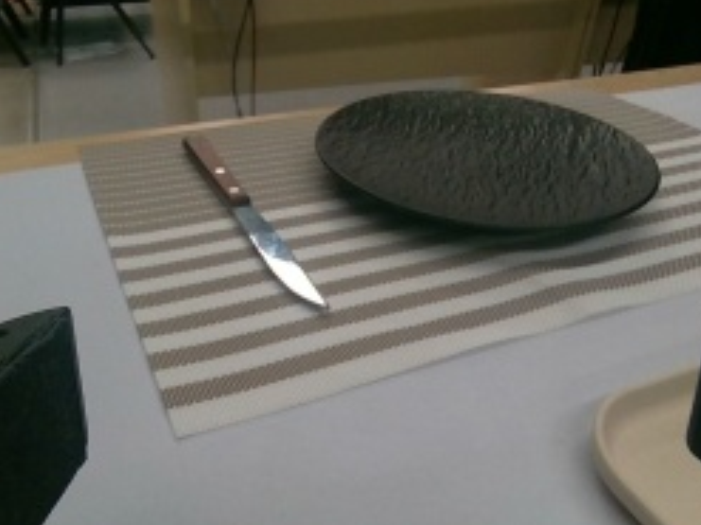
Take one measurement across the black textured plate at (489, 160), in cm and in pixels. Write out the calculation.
True span: about 20.1 cm
Opposite edges: (316, 135), (656, 184)
Apparent span = sqrt((656 - 316)^2 + (184 - 135)^2) = 344 px
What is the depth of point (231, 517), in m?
0.196
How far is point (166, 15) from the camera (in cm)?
152.3
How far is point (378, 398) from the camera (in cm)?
23.9
